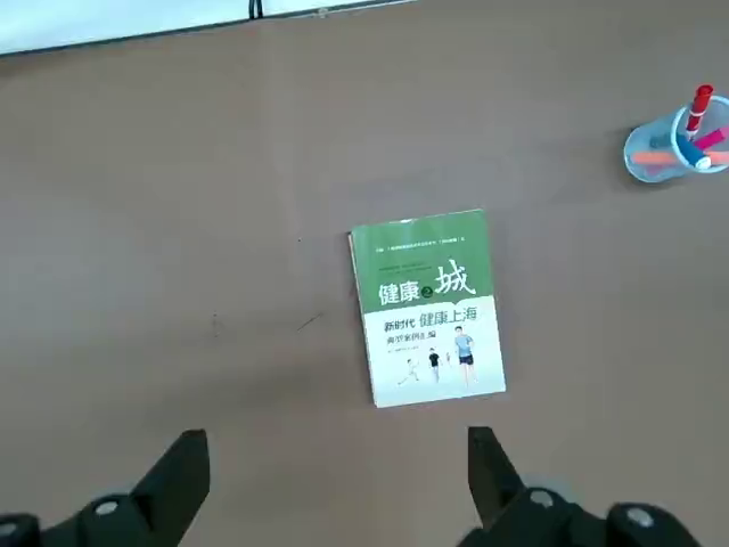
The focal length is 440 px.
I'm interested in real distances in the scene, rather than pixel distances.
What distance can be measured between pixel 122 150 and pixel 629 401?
31.35 inches

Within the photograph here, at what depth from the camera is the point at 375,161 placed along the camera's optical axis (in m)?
0.609

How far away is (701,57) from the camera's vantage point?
2.008 ft

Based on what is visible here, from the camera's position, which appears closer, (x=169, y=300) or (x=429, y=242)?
(x=429, y=242)

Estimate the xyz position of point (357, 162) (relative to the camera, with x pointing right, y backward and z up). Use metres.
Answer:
(-0.012, -0.609, 0.156)

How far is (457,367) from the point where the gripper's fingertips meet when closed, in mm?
449

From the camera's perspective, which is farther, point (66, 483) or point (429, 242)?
point (66, 483)

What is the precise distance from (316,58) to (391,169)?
0.183 meters

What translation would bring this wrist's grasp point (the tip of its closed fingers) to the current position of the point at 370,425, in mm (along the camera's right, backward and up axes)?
(15, -467, -157)

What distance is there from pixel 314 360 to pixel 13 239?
0.449 metres

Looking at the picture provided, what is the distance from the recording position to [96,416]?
2.019 feet

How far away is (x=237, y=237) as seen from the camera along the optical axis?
0.610 meters

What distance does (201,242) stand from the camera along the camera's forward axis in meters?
0.609

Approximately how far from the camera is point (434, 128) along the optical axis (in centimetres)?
60.9

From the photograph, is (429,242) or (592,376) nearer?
(429,242)

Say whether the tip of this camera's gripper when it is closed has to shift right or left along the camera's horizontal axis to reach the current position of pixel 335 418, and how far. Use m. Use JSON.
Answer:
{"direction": "left", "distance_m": 0.034}

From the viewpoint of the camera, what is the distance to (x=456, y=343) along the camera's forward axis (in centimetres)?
57.9

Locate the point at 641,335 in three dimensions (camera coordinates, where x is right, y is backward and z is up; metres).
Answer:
(0.394, -0.626, -0.086)

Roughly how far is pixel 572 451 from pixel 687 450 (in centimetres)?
16.8

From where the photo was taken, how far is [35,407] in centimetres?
61.3

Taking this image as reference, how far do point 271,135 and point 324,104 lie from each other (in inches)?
3.29

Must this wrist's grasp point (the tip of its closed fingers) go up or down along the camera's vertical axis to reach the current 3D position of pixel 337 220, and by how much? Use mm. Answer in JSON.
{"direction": "up", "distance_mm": 131}

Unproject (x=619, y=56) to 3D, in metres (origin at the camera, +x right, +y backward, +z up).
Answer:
(0.353, -0.610, 0.306)

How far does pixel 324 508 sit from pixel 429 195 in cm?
46.8

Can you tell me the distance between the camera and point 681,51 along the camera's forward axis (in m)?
0.611
